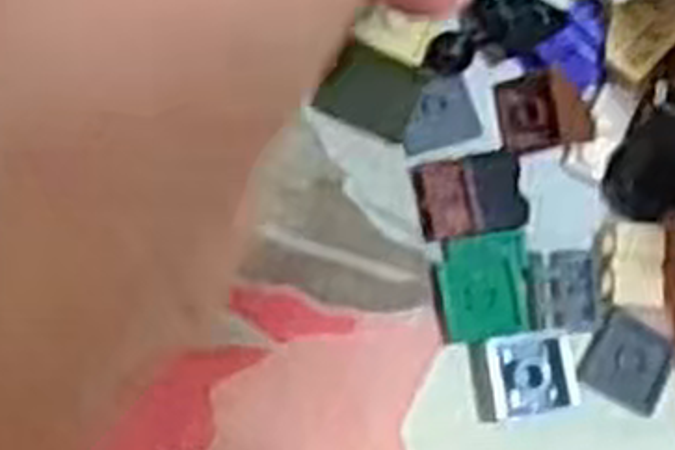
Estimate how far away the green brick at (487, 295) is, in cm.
29.0
